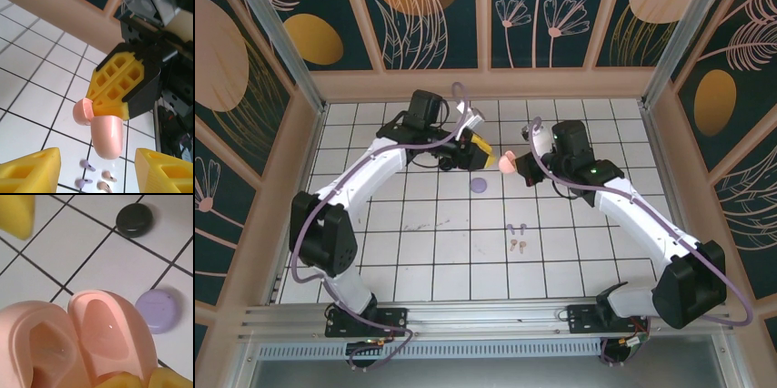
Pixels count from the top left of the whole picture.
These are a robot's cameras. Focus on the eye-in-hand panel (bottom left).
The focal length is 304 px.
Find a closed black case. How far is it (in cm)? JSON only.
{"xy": [135, 219], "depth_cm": 38.2}
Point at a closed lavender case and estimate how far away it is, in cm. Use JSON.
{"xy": [159, 310], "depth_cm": 31.7}
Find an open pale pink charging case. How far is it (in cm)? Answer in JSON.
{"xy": [64, 351], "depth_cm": 8.8}
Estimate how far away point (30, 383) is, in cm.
7.8
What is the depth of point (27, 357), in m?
0.076
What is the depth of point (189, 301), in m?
0.334
